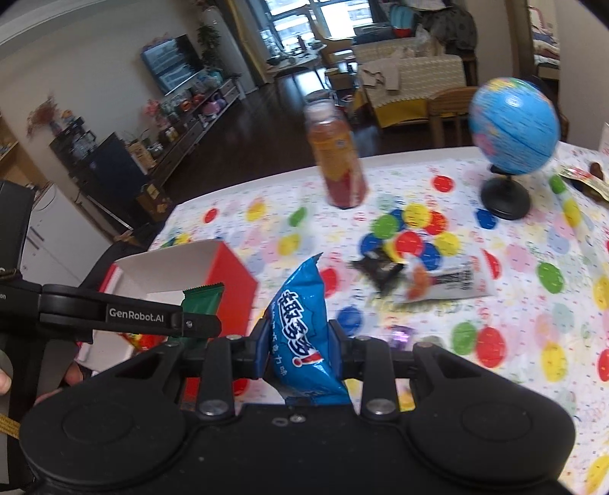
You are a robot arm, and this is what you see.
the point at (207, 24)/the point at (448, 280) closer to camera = point at (448, 280)
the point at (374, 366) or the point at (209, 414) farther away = point at (374, 366)
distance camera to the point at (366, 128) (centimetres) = 205.5
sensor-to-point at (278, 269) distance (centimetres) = 45.3
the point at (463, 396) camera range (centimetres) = 5.4
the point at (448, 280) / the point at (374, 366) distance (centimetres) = 26.3
